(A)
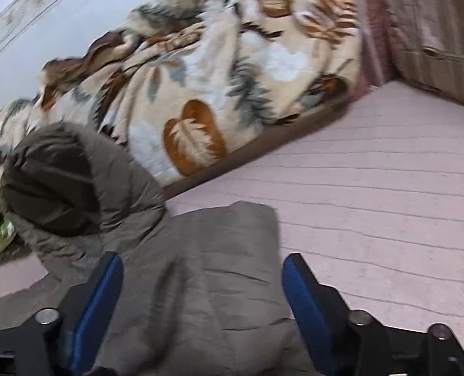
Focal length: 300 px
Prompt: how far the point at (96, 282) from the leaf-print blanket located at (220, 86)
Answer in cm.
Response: 41.7 centimetres

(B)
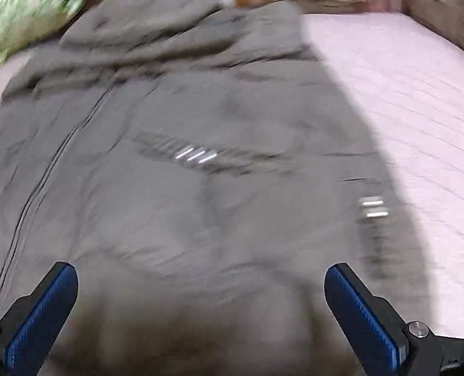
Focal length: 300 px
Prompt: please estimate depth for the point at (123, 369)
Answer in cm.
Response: 12.0 centimetres

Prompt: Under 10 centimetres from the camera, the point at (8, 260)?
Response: No

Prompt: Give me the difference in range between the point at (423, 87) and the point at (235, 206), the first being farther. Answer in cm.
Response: 13.6 centimetres

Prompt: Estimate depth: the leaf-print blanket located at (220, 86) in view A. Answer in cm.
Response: 45.5 centimetres

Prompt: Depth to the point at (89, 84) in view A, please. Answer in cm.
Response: 53.2 centimetres

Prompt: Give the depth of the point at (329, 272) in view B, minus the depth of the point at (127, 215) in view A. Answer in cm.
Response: -31.2 centimetres

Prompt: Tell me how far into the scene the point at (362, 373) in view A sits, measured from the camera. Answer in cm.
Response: 5.5 centimetres

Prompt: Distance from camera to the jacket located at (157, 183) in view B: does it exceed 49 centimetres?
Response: No

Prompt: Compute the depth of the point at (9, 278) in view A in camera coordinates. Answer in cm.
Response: 54.2 centimetres

